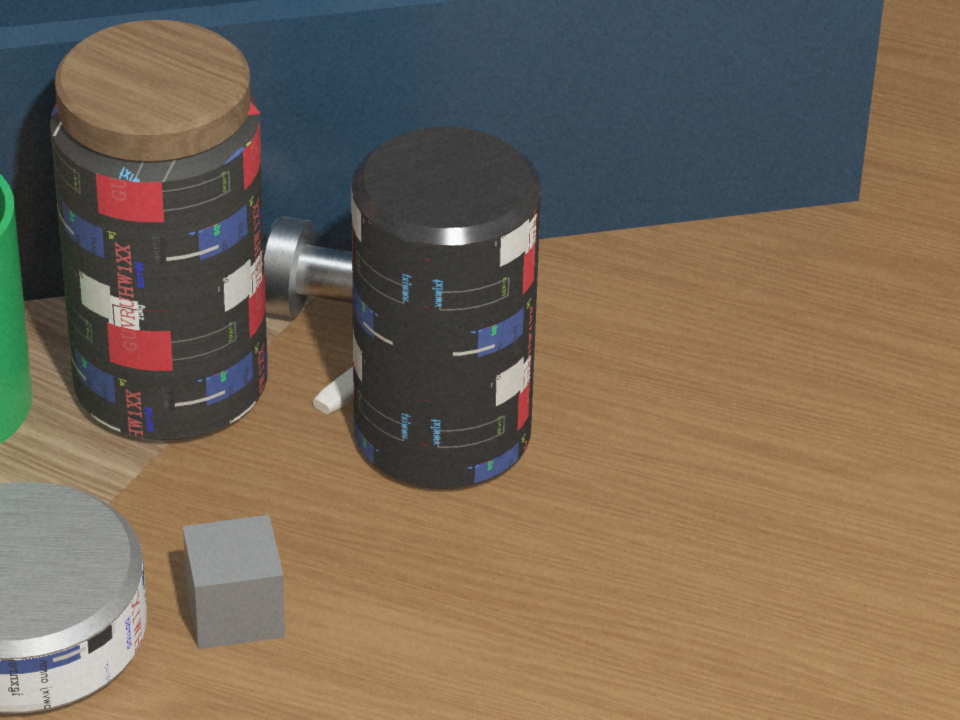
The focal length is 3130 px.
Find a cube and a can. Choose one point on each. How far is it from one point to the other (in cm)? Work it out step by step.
Cube: pixel (234, 581), depth: about 106.6 cm
Can: pixel (444, 305), depth: about 108.4 cm
Offset in the image plane: about 11.8 cm
Depth offset = 108.4 - 106.6 = 1.8 cm
Total distance = sqrt(offset in the image plane^2 + depth offset^2) = sqrt(11.8^2 + 1.8^2) = 11.9 cm
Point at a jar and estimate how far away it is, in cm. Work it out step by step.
Position in the image: (161, 228)
Edge pixels: (151, 20), (165, 439)
Size in the image = sqrt((165 - 151)^2 + (439 - 20)^2) = 419 px
Actual size: about 15.6 cm
Depth = focal length * actual size / size in the image = 3130 * 15.6 / 419 = 116.5 cm
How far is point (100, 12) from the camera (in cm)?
136.6
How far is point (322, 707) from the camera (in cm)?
106.4
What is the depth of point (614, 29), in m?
1.197
